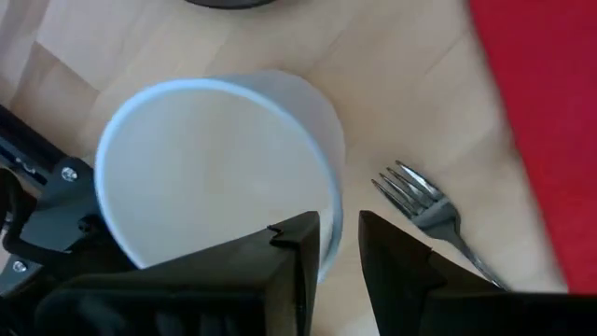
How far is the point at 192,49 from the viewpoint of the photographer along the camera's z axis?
17.8cm

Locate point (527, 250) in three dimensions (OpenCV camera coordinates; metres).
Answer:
(0.148, 0.052, 0.196)

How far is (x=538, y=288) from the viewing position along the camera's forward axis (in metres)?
0.20

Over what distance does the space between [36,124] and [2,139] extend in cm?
2.0

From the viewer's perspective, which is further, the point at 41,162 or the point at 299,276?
the point at 41,162

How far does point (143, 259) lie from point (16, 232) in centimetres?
13.1

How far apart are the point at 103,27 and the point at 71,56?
0.100 feet

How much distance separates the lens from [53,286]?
0.15 meters

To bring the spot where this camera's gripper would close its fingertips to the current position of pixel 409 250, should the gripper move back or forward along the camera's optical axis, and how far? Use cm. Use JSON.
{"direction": "back", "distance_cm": 3.7}

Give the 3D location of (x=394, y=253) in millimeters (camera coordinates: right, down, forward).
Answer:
(22, 20, 72)

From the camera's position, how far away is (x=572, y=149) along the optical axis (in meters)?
0.16

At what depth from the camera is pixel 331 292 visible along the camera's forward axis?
229mm

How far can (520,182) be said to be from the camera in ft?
0.59

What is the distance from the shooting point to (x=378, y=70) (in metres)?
0.17

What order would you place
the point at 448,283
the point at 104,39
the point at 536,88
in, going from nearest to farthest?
the point at 448,283, the point at 536,88, the point at 104,39

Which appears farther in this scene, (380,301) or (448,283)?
(380,301)

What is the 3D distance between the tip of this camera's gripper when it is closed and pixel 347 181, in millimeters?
89

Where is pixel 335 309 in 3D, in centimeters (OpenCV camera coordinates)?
(2.7, 10.7, 23.4)

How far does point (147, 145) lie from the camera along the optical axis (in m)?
0.12

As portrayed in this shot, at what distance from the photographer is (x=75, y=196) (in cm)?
19.6

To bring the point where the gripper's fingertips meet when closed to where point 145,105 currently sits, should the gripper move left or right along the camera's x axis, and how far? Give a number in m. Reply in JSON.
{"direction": "left", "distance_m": 0.062}

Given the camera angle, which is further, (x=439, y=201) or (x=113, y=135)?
(x=439, y=201)

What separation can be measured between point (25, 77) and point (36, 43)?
2.6 cm

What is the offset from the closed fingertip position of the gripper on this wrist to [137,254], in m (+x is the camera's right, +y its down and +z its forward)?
(-0.074, 0.014, 0.008)

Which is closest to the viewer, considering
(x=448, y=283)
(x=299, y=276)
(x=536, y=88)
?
(x=448, y=283)

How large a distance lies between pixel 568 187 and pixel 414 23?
0.13 m
